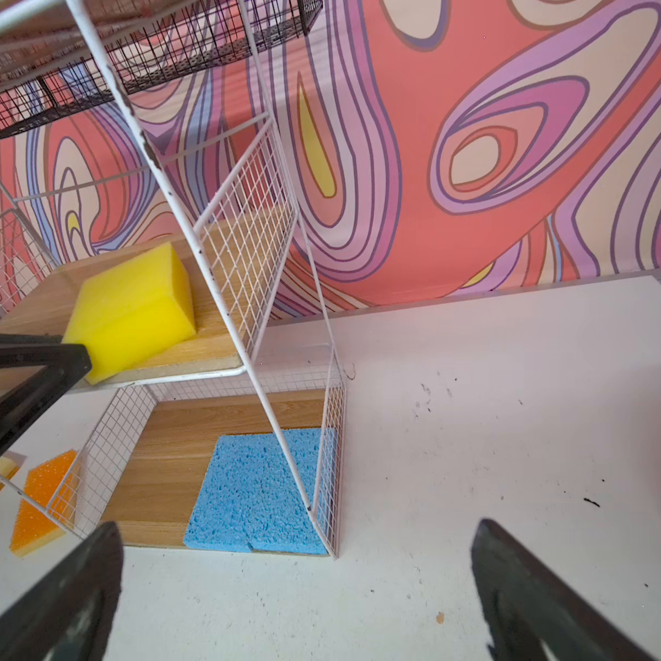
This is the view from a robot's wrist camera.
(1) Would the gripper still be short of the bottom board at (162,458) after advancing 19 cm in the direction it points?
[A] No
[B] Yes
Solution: [B]
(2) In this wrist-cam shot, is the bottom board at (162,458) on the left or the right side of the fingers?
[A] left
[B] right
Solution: [A]
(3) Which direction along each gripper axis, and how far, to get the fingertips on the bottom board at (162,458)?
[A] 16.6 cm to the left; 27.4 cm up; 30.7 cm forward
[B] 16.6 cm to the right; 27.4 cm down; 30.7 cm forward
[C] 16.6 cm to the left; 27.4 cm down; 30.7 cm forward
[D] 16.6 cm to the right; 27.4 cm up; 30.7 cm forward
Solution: [C]
